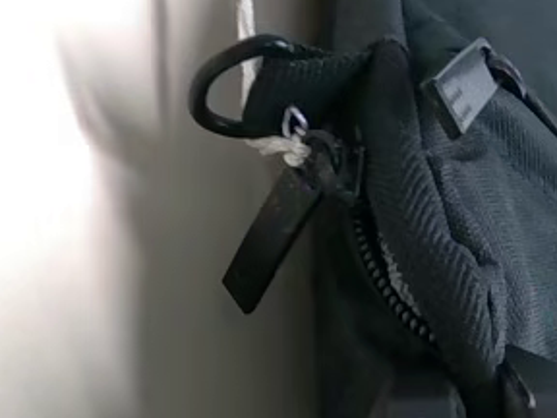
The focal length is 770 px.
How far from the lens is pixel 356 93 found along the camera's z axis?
0.352 feet

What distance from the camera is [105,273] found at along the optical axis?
4.47 inches

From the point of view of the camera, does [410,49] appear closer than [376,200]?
No

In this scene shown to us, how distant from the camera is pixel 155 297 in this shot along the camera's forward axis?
11.8cm

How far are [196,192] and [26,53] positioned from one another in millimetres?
33

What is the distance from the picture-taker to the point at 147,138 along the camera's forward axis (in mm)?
129

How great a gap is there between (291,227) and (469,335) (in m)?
0.033

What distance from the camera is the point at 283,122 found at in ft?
0.334

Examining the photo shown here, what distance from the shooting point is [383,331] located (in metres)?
0.093

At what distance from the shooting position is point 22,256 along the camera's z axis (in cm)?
10.6

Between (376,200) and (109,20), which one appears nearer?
(376,200)

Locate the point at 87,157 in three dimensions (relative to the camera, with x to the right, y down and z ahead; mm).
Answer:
(-28, -7, 118)

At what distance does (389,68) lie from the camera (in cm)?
11.0

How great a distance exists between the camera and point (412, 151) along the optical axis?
9.6 centimetres

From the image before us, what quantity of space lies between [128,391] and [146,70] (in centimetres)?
5.5

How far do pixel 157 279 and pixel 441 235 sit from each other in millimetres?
50

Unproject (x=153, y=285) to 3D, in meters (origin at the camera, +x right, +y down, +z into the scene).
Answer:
(-0.019, 0.012, 0.119)

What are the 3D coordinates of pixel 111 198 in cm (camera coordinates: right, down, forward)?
(-2.4, -0.1, 11.9)

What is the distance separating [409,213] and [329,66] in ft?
0.086
